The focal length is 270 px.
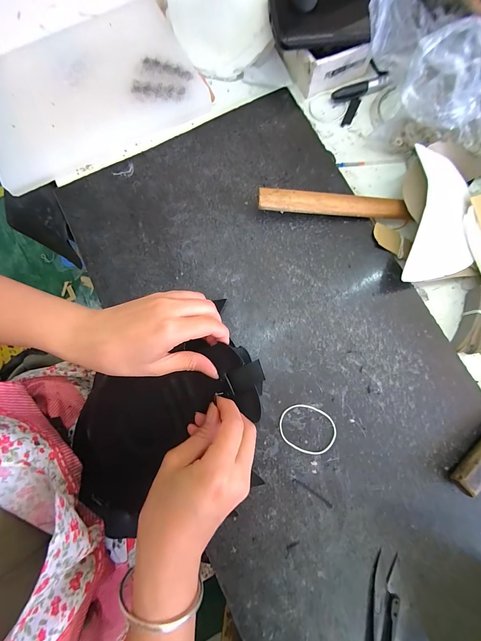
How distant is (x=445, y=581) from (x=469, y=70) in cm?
50.6

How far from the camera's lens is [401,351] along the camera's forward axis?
1.026ft

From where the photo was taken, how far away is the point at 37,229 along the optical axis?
1.526 ft

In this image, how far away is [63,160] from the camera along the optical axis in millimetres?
374

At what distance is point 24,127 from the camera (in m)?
0.372

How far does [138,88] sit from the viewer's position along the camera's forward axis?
371 millimetres

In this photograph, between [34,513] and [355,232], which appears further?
[355,232]

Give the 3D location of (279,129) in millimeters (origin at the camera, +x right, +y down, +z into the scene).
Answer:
(52, -256, 366)

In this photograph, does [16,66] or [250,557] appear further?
[16,66]

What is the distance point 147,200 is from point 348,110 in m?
0.305

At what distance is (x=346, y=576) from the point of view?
0.276m

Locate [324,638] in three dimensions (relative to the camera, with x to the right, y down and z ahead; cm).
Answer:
(8.2, 31.1, 26.8)

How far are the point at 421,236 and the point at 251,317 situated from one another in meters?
0.212

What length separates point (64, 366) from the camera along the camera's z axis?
351 millimetres

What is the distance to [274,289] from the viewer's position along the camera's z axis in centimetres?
32.9

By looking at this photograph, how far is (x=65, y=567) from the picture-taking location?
167mm

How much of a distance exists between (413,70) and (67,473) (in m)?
0.505

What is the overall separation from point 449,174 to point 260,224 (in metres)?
0.223

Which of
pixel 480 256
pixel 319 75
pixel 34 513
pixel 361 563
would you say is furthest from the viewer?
pixel 319 75

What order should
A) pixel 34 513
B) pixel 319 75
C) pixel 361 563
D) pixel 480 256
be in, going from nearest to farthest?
pixel 34 513
pixel 361 563
pixel 480 256
pixel 319 75

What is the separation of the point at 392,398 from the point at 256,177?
314mm

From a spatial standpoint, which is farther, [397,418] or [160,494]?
[397,418]

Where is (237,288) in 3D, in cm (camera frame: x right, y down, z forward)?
(-0.3, -3.9, 33.1)
